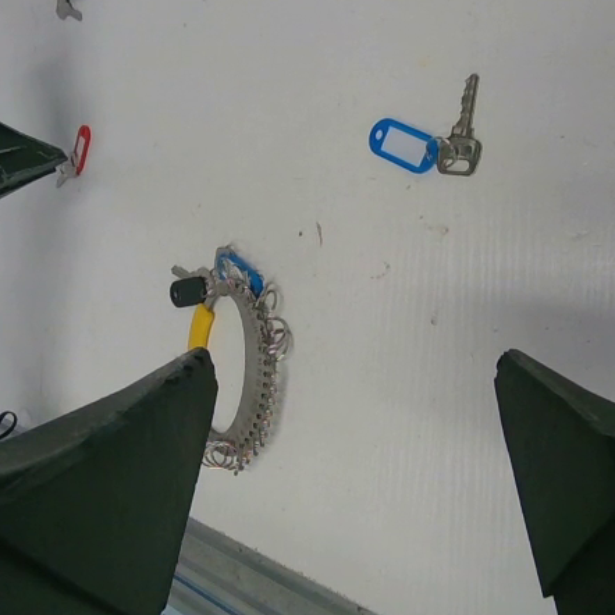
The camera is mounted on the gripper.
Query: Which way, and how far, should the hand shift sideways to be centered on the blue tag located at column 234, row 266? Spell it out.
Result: left: ninety-one millimetres
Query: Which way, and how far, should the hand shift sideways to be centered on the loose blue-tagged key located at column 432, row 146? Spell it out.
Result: right: forty millimetres
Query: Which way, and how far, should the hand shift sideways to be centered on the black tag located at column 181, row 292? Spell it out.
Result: left: one hundred forty-three millimetres
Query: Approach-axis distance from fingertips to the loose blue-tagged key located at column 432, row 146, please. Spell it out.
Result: one hundred sixty-nine millimetres
